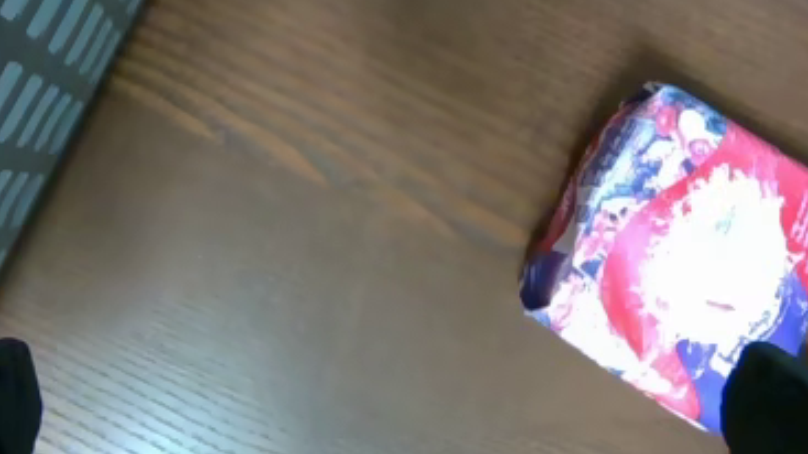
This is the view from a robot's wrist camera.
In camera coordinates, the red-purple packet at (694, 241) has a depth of 32cm.
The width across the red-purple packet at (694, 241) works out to 12cm.
